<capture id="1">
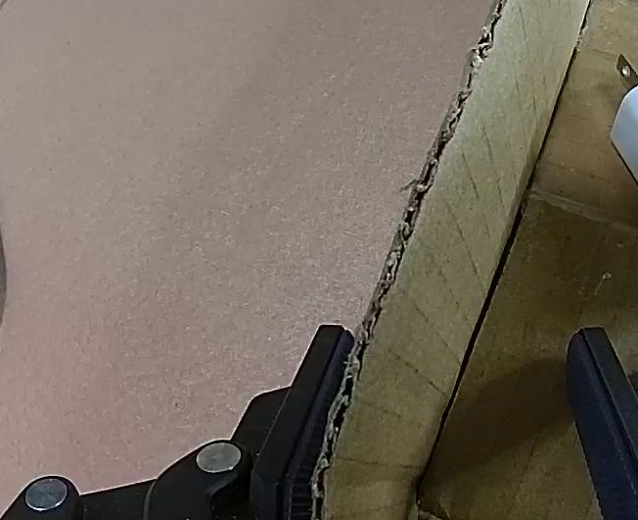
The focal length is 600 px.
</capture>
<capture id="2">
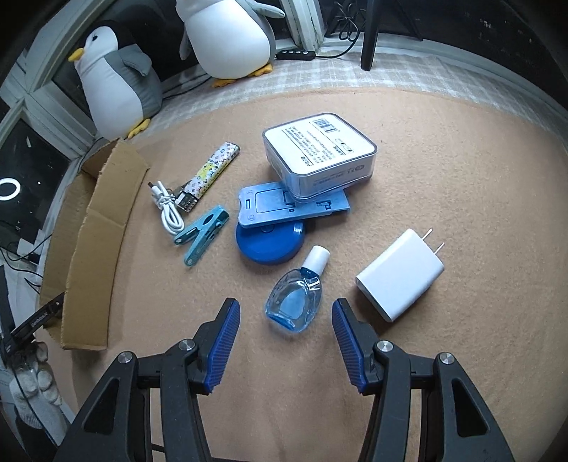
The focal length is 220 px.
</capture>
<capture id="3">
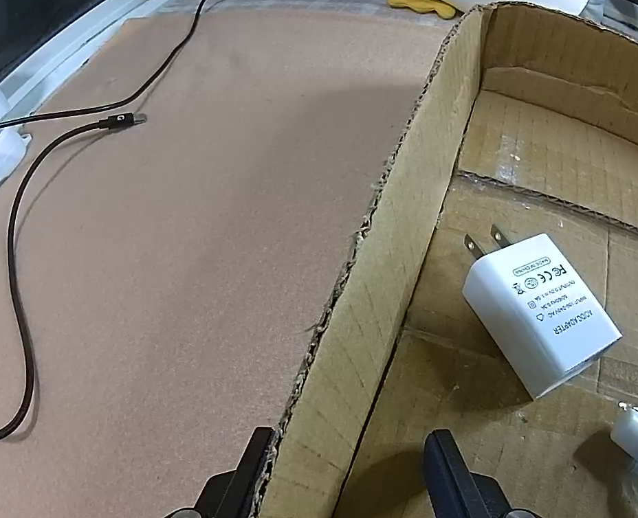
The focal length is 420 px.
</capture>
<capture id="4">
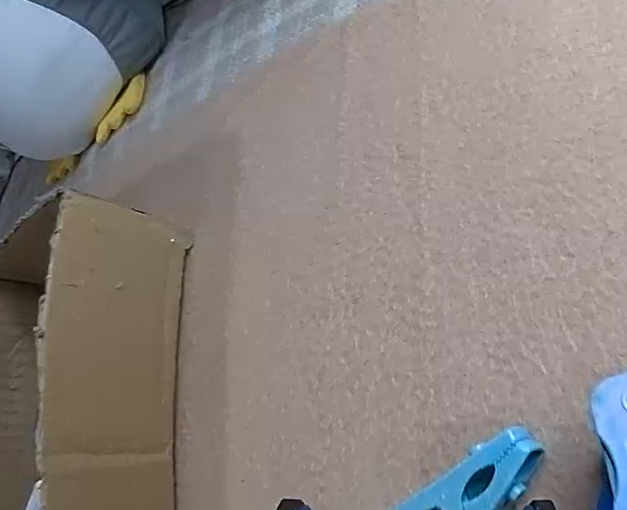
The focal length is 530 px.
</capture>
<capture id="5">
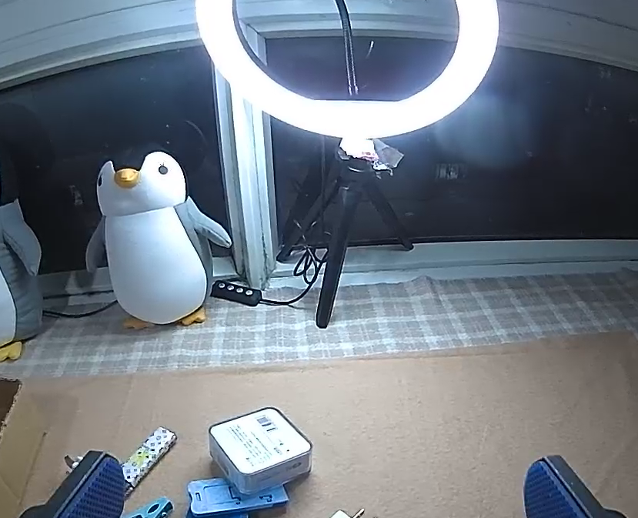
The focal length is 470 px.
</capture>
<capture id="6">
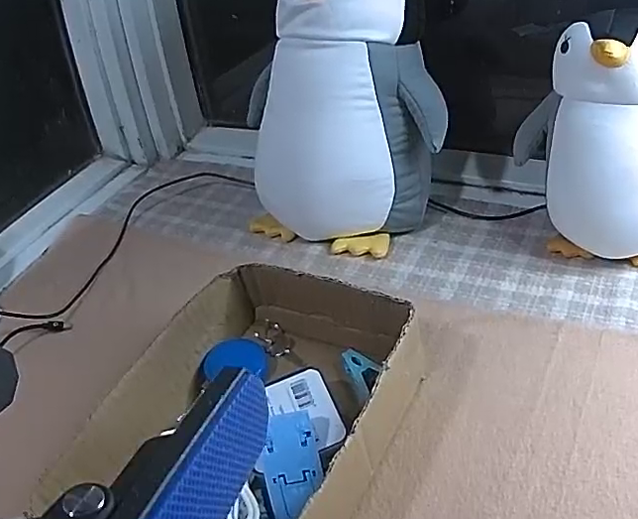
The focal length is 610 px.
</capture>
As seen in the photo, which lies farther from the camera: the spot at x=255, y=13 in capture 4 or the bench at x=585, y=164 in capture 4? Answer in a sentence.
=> The spot at x=255, y=13 in capture 4 is further.
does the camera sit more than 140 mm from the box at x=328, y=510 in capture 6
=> yes
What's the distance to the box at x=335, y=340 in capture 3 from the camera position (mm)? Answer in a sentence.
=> I'd estimate 89 mm.
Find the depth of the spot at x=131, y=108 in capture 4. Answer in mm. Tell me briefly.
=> Estimated at 342 mm.
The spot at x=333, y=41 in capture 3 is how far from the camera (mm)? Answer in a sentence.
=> I'd say 275 mm.
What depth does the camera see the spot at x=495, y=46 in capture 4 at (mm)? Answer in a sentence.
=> The depth is 160 mm.
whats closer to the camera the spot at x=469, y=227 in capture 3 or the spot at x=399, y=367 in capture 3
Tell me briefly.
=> Going with the spot at x=399, y=367 in capture 3.
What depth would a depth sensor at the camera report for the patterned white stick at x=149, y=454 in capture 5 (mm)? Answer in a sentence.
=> The camera is 379 mm from the patterned white stick at x=149, y=454 in capture 5.
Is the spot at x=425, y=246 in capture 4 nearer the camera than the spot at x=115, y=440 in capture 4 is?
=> yes
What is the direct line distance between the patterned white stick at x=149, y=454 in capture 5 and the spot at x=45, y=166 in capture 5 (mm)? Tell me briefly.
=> roughly 423 mm
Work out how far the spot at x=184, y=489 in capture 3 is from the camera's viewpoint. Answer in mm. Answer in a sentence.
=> It's 126 mm away.
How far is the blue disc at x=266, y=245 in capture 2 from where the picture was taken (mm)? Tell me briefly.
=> Roughly 150 mm from the viewpoint.
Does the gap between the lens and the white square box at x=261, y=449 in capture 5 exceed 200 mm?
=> yes
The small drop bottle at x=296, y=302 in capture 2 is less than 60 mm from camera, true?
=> no
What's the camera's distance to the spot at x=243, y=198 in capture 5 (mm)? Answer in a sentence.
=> The camera is 563 mm from the spot at x=243, y=198 in capture 5.
